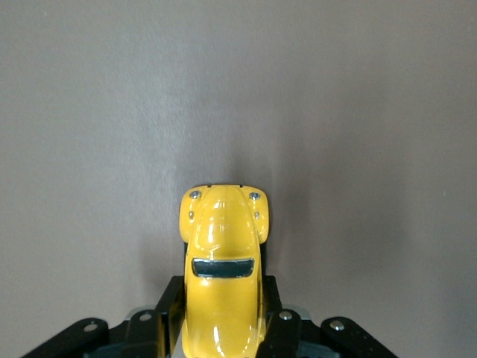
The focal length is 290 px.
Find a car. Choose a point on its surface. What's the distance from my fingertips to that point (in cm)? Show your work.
Where the fingertips would meet: at (222, 291), depth ~ 16.4 cm
Car: at (222, 218), depth ~ 14.2 cm
Ahead = object depth - fingertip depth = 14.2 - 16.4 = -2.2 cm
Right of the fingertips ~ 0.1 cm
Down from the fingertips ~ -4.5 cm
Straight-line distance = sqrt(ahead**2 + right**2 + down**2) = sqrt((-2.2)**2 + 0.1**2 + (-4.5)**2) = 5.0 cm
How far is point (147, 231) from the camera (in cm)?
16.5
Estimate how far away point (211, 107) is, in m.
0.160
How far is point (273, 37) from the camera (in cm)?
15.8
